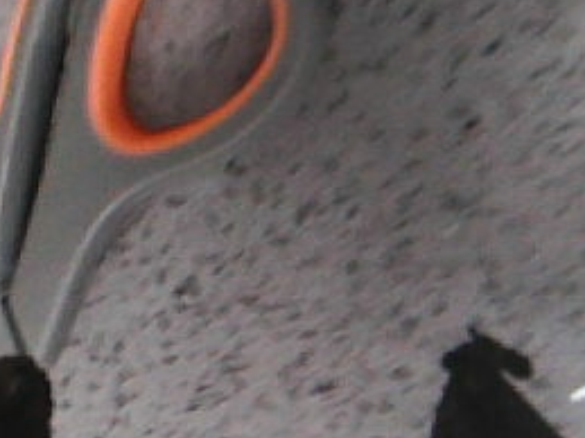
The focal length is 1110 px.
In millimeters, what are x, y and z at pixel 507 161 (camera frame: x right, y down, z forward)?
(34, -9, 176)

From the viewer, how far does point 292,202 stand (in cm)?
18.9

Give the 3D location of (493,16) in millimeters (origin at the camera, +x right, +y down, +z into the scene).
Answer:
(31, -31, 172)

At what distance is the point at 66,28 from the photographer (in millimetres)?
184

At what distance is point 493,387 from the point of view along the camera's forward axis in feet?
0.361

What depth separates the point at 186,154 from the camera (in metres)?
0.181

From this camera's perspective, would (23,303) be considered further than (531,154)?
Yes

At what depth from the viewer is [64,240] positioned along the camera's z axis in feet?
0.640

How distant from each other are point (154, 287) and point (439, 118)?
0.196 feet

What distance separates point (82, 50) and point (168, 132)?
0.020 meters

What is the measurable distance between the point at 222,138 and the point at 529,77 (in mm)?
49

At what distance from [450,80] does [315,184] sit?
0.029 m

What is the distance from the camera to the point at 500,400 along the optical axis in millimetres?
107

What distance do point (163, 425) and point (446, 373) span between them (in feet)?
0.174

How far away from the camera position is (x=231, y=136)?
178 mm

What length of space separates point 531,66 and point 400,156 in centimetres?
2.5

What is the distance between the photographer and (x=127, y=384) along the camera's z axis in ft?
0.674

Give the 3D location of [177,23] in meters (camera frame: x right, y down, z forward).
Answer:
(-0.020, -0.033, 0.188)

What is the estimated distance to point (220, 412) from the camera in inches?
7.91

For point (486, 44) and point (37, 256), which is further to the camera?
point (37, 256)
